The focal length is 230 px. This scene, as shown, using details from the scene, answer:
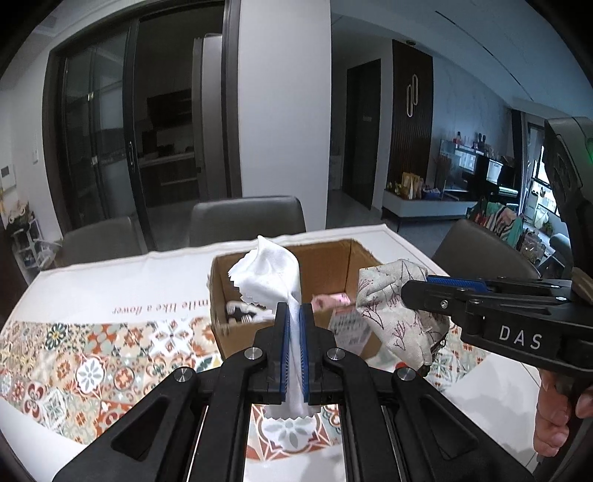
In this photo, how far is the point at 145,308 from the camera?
42.3 centimetres

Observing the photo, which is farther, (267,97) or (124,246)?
(267,97)

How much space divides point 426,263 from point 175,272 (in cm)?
69.0

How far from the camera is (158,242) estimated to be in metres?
2.09

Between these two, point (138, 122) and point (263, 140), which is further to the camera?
point (138, 122)

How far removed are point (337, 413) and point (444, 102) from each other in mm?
3413

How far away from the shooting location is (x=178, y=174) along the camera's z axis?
112.77 inches

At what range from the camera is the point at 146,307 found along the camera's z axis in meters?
0.42

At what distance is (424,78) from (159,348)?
3.24m

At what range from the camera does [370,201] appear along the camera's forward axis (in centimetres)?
294.3

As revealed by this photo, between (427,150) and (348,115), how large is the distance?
4.451 ft

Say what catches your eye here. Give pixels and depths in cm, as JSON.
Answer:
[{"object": "white cloth", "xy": [269, 271], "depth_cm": 13.2}, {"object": "open cardboard box", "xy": [334, 256], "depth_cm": 38.4}]

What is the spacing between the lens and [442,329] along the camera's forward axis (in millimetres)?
131

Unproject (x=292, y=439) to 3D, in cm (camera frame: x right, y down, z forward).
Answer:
(-0.1, 24.6, 22.5)

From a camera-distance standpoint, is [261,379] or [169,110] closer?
[261,379]

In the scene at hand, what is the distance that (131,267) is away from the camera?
556mm

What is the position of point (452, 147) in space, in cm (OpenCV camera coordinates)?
(216.5, -143.5, 230.8)

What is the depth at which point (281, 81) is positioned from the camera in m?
1.09
